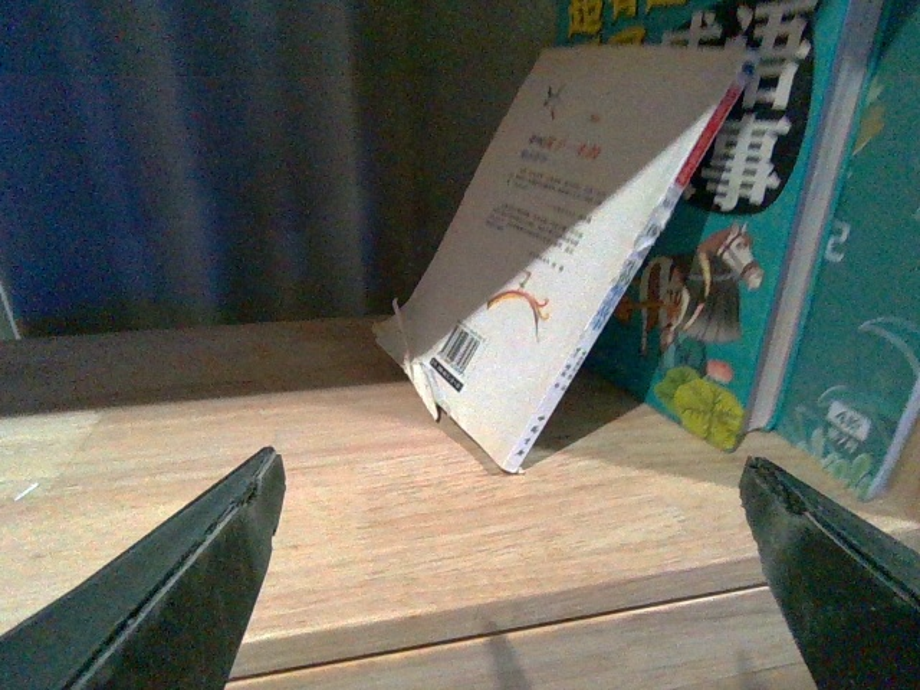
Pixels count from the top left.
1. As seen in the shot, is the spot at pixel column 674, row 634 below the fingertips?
Yes
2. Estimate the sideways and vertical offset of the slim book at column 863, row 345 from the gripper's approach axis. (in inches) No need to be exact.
Right by 6 inches, down by 2 inches
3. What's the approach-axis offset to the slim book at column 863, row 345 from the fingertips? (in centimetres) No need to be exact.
13 centimetres
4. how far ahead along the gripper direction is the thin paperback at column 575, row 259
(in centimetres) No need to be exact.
17 centimetres
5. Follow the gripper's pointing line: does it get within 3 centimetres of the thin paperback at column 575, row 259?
No
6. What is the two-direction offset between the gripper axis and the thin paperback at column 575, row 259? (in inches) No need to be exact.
Right by 2 inches, down by 1 inch
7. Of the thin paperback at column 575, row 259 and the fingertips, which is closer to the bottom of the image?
The fingertips
